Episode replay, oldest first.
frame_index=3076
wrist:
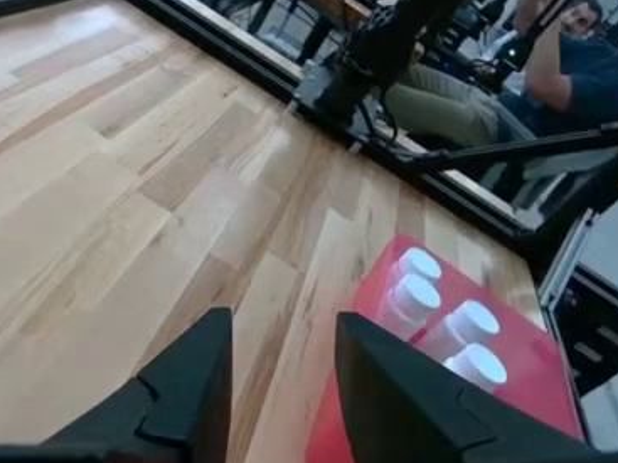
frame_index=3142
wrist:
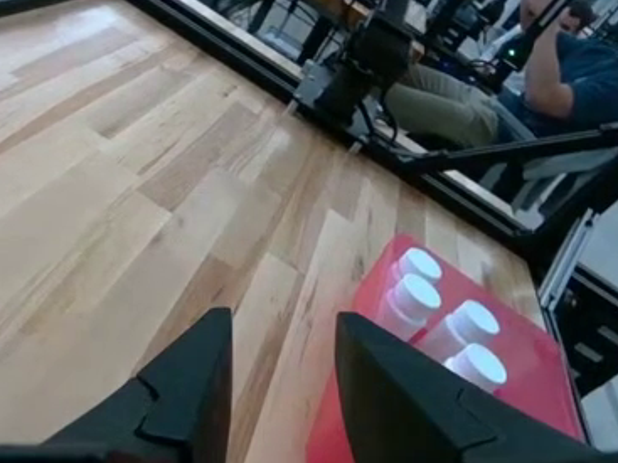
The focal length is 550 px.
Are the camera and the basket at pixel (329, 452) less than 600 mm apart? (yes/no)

Yes.

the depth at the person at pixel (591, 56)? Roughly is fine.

2210 mm.

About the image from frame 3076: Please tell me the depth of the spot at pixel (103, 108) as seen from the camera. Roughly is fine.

525 mm.

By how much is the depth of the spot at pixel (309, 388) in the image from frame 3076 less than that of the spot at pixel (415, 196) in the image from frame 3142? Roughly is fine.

398 mm.

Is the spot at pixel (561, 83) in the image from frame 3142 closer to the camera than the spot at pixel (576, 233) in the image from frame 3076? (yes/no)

No.

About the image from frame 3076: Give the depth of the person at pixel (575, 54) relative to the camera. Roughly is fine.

2189 mm.

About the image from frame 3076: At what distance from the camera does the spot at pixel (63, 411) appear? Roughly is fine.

283 mm.

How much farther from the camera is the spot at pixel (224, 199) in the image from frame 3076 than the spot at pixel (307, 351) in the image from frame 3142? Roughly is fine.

95 mm.

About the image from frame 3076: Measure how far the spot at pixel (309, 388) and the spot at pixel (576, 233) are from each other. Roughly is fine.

564 mm.

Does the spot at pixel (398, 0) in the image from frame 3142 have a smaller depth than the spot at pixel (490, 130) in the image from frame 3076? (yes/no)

Yes.

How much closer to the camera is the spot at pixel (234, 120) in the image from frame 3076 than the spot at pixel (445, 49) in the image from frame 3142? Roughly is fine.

1680 mm.

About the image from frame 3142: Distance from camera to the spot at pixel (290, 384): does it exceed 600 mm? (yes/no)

No.

